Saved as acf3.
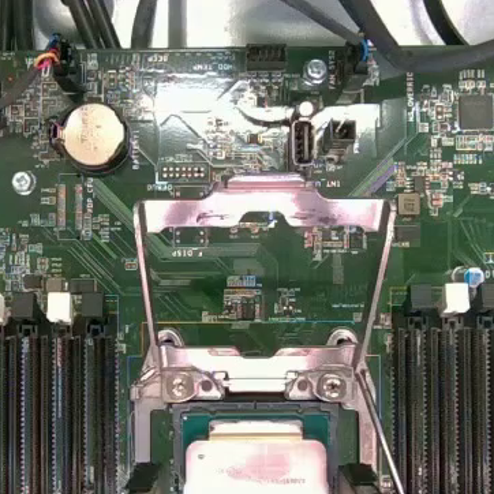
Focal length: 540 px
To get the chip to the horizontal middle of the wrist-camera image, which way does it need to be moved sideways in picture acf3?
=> Left
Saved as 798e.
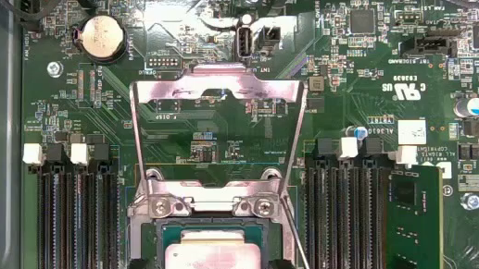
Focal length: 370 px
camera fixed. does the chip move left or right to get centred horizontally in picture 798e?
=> Left
